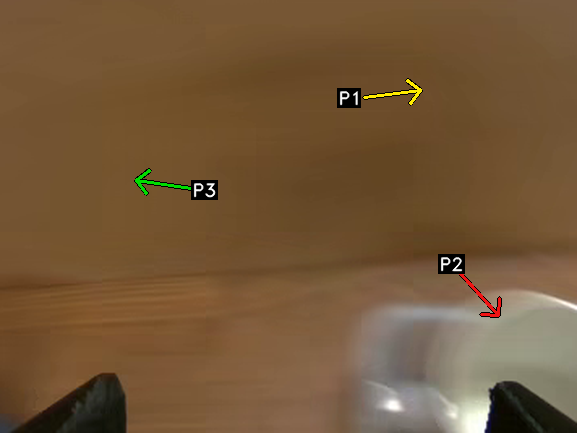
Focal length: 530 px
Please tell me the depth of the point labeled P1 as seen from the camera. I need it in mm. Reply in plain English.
The camera is 318 mm from the point labeled P1.

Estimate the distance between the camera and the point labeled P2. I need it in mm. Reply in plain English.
It's about 256 mm away.

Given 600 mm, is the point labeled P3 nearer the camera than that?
yes

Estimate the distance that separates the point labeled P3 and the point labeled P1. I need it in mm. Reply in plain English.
I get 221 mm.

